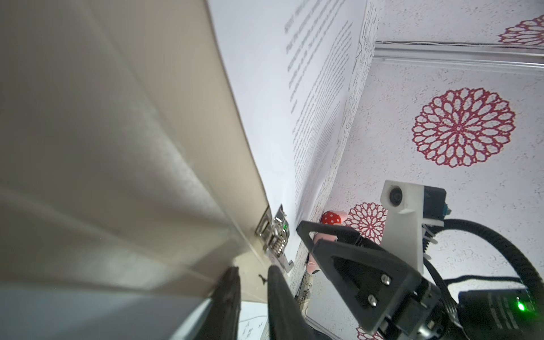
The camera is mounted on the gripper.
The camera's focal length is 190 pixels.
est. distance the surface at 286,314 to the surface at 462,122: 0.758 m
more remote of the surface at 353,163 and the surface at 286,314: The surface at 353,163
farther item, the surface at 450,35 vs the surface at 450,244: The surface at 450,244
depth reading for the surface at 462,122: 0.532 m
the surface at 417,104 z-depth: 0.573 m
the surface at 385,101 depth value: 0.611 m
